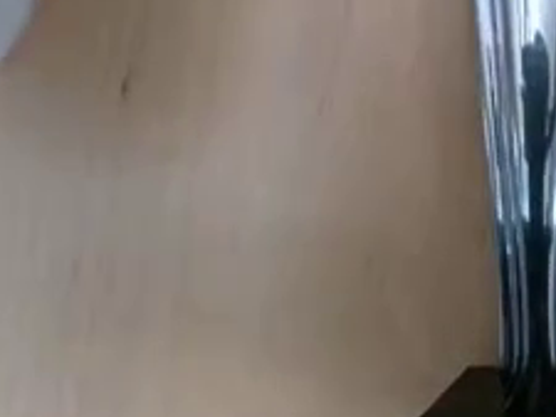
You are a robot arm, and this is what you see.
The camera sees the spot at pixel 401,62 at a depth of 4.1 in.
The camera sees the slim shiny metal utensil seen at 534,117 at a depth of 3.9 in.
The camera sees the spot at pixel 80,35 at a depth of 4.3 in.
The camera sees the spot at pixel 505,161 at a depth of 4.0 in.
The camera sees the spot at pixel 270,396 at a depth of 4.4 in.
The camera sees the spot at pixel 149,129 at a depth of 4.3 in.
